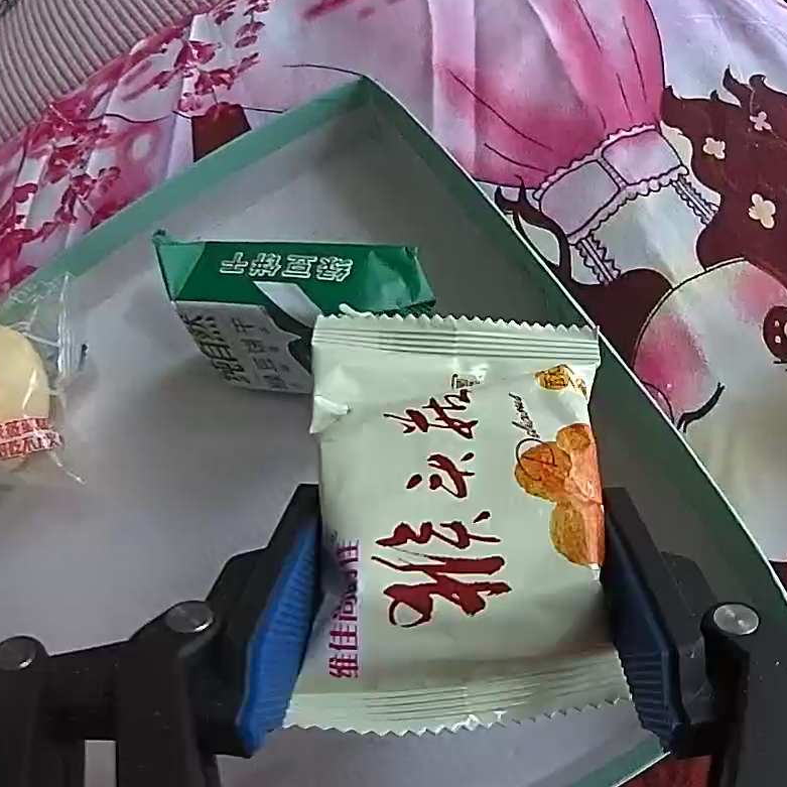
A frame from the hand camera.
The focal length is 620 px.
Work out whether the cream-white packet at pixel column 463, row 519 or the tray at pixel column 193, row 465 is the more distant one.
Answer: the tray
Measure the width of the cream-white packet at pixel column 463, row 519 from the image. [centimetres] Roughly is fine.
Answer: 5 centimetres
